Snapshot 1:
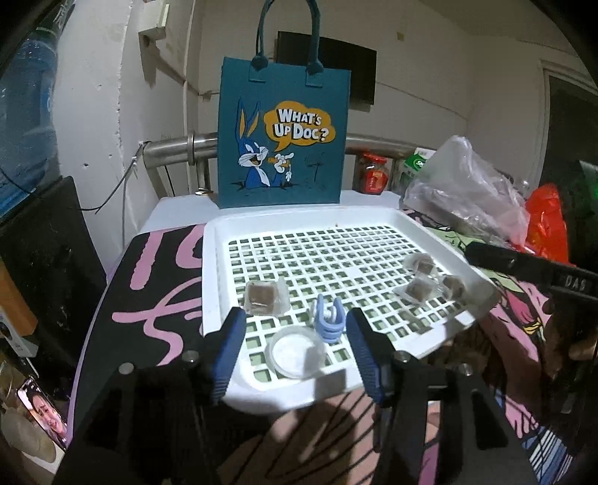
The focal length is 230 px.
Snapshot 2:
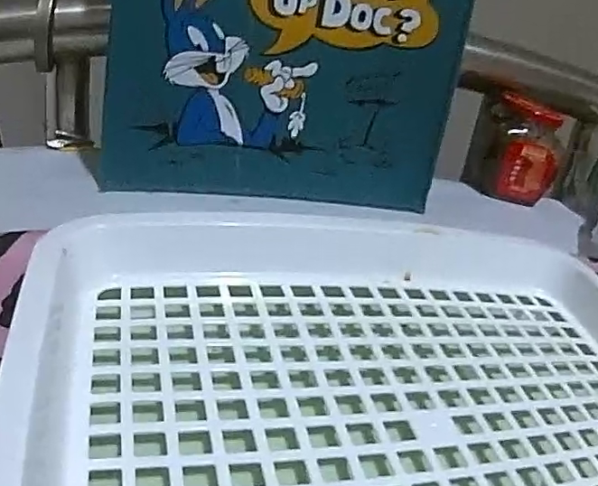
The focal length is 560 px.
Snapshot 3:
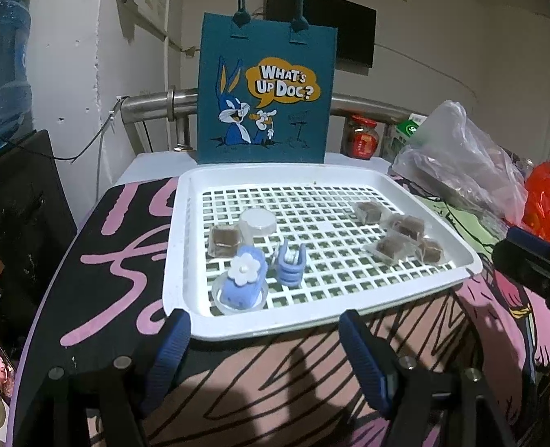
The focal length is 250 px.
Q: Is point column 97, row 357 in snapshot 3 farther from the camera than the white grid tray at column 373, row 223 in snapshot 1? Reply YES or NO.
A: NO.
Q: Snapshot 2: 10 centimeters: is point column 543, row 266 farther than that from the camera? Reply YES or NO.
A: YES.
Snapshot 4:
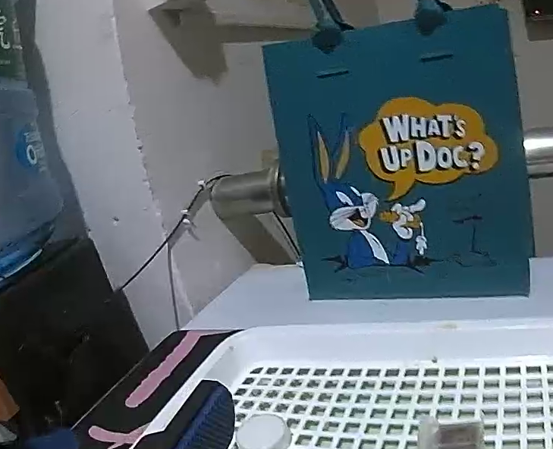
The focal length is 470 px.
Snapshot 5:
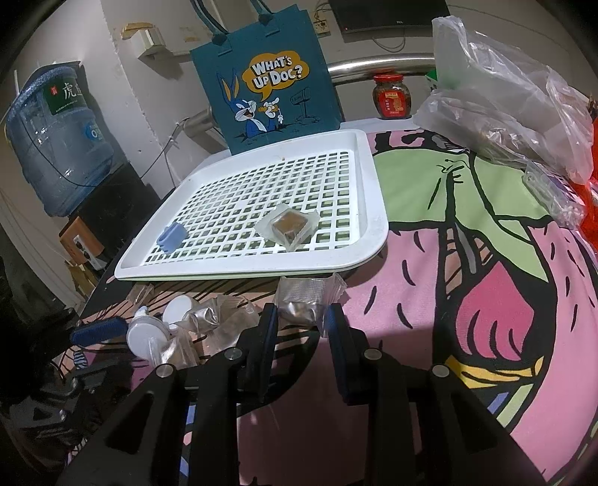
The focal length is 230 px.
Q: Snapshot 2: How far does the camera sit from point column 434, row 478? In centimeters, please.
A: 18.1 centimeters.
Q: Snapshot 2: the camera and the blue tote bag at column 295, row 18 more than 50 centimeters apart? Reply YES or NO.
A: NO.
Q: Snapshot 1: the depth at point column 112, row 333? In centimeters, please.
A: 15.8 centimeters.
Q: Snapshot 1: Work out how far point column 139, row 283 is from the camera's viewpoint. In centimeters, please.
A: 22.4 centimeters.
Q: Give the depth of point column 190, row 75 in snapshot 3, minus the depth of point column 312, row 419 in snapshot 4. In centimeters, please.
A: 96.4 centimeters.
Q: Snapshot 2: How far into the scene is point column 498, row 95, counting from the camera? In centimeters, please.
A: 52.3 centimeters.
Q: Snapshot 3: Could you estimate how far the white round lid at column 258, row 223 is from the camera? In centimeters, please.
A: 24.8 centimeters.
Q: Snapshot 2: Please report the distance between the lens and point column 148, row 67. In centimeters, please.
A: 36.6 centimeters.
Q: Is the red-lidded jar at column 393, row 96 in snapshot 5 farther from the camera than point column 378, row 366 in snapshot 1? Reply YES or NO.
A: YES.
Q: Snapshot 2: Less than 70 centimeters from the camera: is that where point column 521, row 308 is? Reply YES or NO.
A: YES.
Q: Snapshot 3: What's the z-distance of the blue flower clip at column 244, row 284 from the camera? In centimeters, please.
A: 15.9 centimeters.
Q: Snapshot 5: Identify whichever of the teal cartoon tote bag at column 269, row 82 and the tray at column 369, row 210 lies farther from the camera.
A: The teal cartoon tote bag.
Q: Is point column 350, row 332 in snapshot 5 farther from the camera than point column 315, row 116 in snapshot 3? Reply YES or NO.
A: NO.
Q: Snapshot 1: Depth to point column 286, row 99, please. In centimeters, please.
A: 36.8 centimeters.
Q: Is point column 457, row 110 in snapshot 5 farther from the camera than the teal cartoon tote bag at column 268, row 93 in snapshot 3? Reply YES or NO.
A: NO.
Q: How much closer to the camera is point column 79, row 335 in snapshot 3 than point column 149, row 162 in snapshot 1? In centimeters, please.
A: 26.8 centimeters.
